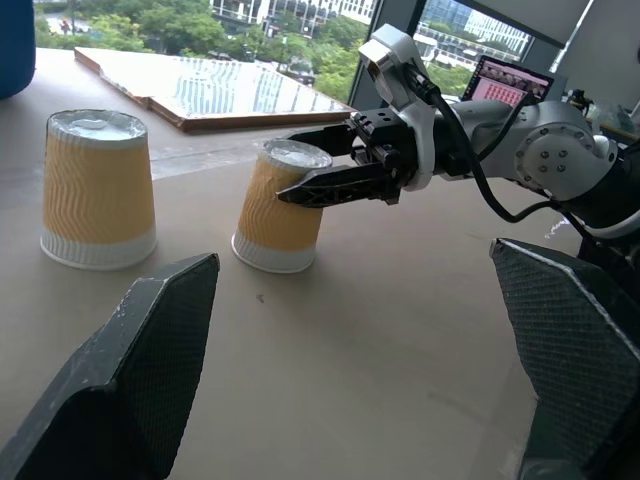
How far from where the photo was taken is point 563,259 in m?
0.078

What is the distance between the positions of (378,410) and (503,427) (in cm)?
7.7

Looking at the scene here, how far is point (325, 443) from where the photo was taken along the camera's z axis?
188mm

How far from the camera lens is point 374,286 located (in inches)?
12.17

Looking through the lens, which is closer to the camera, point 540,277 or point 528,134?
point 540,277

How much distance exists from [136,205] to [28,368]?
0.346ft

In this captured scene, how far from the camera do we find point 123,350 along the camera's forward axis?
6.1 cm

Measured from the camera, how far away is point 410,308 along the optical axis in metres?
0.297

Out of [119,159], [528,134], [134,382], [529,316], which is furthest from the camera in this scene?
[528,134]

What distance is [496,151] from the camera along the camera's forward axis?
30.1cm

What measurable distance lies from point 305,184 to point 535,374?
0.197 metres

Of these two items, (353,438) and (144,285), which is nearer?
(144,285)

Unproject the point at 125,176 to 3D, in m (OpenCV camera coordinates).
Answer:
(-0.114, -0.039, 0.231)

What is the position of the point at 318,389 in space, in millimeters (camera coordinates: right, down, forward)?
(-1, 80, 214)

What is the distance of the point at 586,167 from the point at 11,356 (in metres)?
0.381

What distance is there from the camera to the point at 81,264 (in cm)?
24.5

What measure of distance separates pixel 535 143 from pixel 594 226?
0.322 feet

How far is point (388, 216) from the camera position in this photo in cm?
42.8

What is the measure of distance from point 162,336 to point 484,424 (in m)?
0.216

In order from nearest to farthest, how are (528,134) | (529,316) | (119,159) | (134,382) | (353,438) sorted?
(134,382), (529,316), (353,438), (119,159), (528,134)

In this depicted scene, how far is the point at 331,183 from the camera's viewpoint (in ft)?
0.862

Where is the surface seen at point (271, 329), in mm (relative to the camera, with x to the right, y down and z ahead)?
(-30, 53, 243)

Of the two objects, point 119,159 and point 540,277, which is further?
point 119,159
